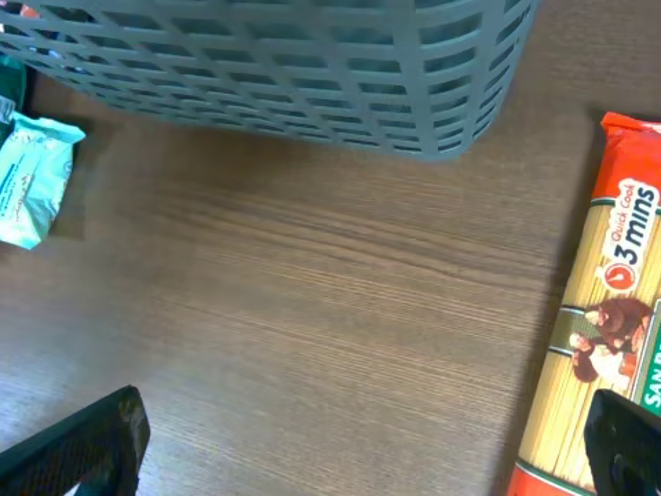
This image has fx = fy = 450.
### If the robot kept only the right half of the image, would the spaghetti pack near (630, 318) still be visible?
Yes

### Reading the picture like a line of English text, which of the packet near (30, 172) or the spaghetti pack would you reach first?
The packet

### In photo terms, if a rope tied to the packet near (30, 172) is pulled leftwards, does the packet near (30, 172) move toward the centre or away from the centre?
Away from the centre

### Ranking the objects by how close they appear to the image's bottom edge, closest first, does the spaghetti pack rank above the packet near (30, 172)?
Yes

### Using top-left origin pixel coordinates, which of the spaghetti pack or the packet near (30, 172) has the maximum vertical coordinate?
The spaghetti pack

